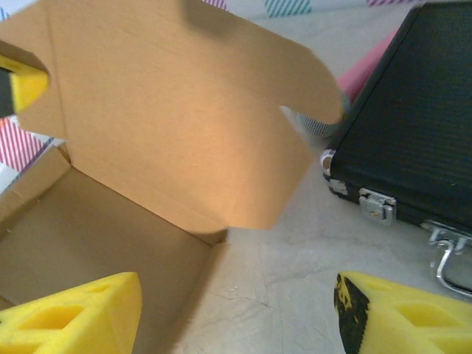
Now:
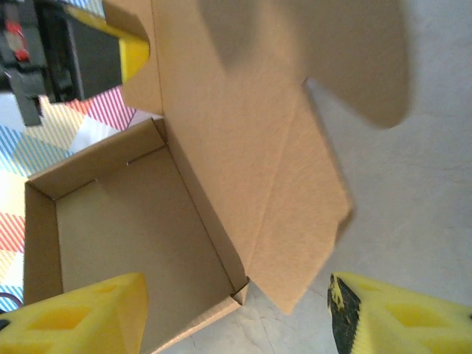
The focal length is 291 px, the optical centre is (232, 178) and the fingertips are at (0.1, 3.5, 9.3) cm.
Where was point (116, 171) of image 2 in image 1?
[28, 212]
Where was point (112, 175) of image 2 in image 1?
[25, 217]
